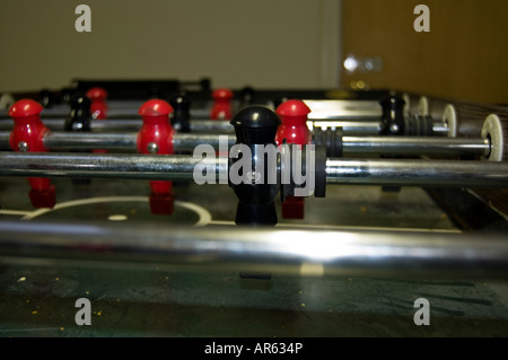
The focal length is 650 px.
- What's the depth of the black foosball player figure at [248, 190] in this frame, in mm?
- ~434 mm.
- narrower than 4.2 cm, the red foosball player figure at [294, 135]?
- Yes.
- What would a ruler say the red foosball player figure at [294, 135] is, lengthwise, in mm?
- ~101 mm.
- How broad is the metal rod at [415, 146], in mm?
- ~14 mm.
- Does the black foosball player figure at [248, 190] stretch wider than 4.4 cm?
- No.
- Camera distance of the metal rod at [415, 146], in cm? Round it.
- ~53 cm.
